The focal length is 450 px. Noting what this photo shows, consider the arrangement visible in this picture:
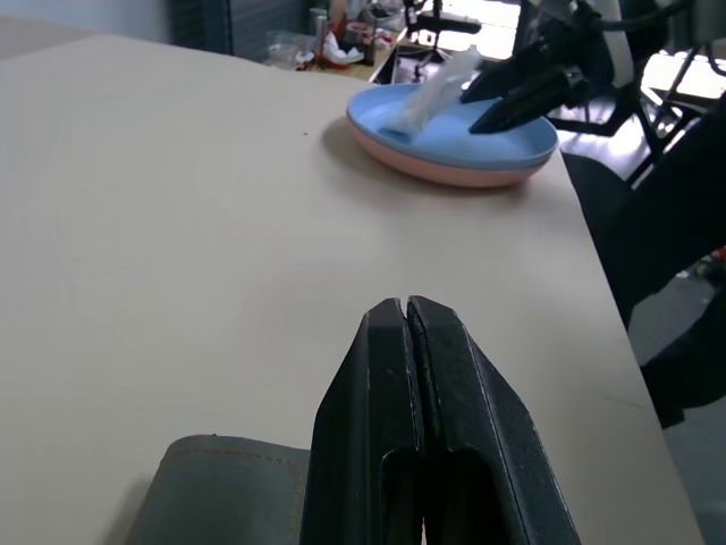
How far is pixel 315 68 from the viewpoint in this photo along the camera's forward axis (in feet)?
4.011

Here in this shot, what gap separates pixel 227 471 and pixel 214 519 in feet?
0.046

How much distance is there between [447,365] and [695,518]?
0.177 m

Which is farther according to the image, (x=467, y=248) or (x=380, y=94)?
(x=380, y=94)

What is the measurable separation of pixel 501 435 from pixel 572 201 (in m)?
0.347

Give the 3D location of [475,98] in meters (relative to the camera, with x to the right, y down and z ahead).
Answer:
(0.102, -0.158, 0.405)

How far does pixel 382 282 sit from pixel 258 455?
135 mm

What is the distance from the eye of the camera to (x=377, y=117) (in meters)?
0.435

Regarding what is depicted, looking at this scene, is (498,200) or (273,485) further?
(498,200)

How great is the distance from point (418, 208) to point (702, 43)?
8.68 inches

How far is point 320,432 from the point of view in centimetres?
6.5

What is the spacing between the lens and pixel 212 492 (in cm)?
13.4

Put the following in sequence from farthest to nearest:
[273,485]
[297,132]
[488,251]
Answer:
[297,132] → [488,251] → [273,485]

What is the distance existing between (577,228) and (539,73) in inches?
4.97

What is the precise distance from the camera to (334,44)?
1.240 meters

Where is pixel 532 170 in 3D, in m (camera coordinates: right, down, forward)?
(0.137, -0.083, 0.362)

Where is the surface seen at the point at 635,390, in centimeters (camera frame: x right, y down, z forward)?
(13.6, 5.8, 22.3)

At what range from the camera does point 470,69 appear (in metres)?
0.374

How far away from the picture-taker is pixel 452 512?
61 mm

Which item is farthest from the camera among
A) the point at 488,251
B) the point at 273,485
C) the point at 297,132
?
the point at 297,132

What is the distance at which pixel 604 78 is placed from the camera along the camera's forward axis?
326 mm

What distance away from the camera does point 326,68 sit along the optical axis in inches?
49.03
